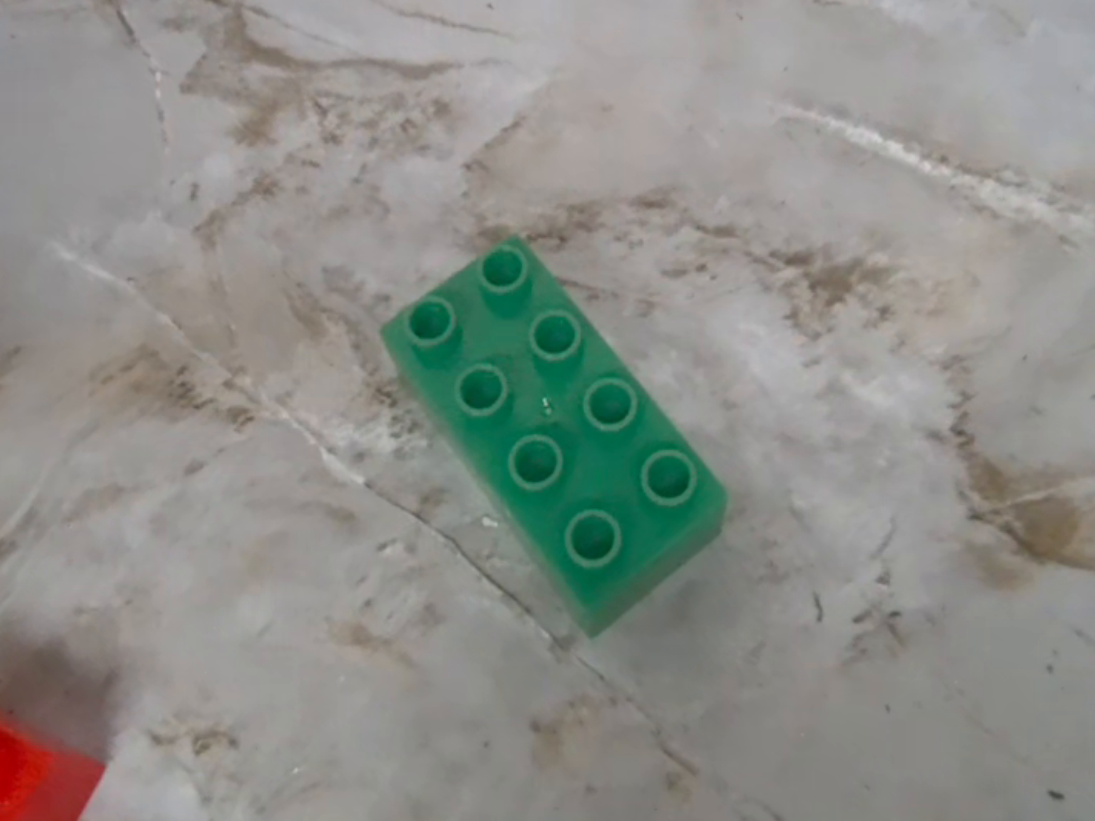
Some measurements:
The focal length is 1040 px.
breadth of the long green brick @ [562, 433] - 3.1 cm.
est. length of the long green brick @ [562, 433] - 6.5 cm.
